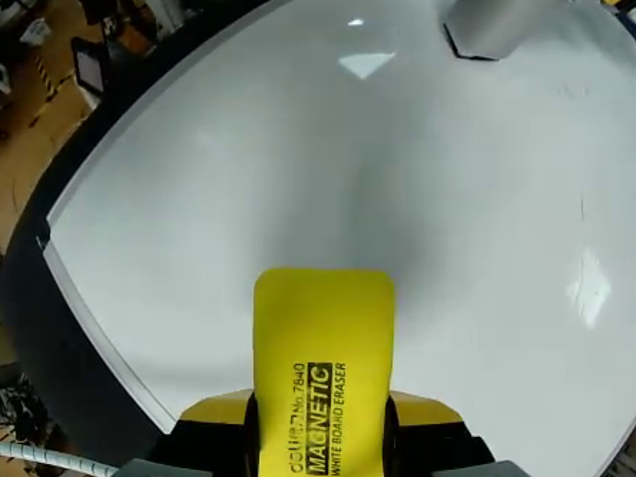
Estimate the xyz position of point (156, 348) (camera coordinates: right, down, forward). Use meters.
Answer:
(-0.109, 0.072, 0.172)

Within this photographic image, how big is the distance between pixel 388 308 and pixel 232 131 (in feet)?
0.521

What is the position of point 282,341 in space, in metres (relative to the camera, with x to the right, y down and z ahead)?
(-0.011, 0.031, 0.088)

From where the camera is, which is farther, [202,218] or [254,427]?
[202,218]

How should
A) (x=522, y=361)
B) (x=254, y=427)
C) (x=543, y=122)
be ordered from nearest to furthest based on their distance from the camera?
(x=254, y=427) < (x=522, y=361) < (x=543, y=122)

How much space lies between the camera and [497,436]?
0.510 ft

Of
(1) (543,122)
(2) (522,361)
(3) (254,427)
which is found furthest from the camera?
(1) (543,122)

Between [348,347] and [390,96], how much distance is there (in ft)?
0.567

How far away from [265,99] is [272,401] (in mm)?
185

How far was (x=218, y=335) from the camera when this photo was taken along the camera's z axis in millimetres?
173

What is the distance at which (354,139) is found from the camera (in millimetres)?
187

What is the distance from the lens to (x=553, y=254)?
173mm

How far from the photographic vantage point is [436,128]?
0.613 feet

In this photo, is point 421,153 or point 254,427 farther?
point 421,153

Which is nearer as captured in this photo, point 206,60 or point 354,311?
point 354,311

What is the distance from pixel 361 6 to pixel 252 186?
0.623ft

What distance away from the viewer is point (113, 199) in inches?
7.39

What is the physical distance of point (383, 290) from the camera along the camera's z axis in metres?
0.092

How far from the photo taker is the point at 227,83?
0.197 m

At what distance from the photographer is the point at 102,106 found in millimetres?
206

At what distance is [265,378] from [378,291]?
4.5 centimetres

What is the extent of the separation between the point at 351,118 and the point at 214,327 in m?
0.160

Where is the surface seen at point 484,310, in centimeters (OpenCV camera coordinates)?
(10.8, 4.4, 17.0)
